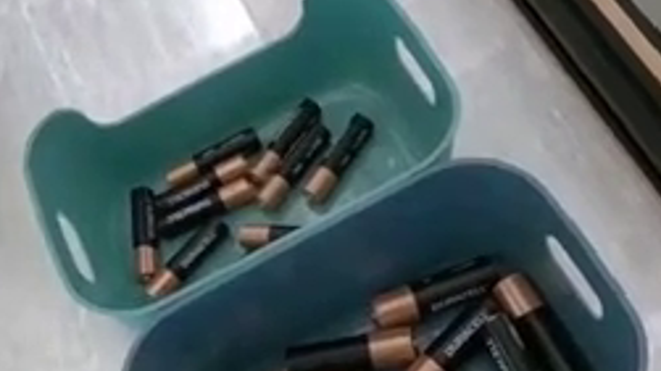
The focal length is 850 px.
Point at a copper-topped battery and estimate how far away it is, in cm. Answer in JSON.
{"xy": [456, 282], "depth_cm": 32.0}
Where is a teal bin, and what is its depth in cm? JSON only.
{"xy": [356, 64], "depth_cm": 36.2}
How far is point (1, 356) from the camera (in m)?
0.361
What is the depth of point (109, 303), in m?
0.315
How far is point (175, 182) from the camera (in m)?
0.369
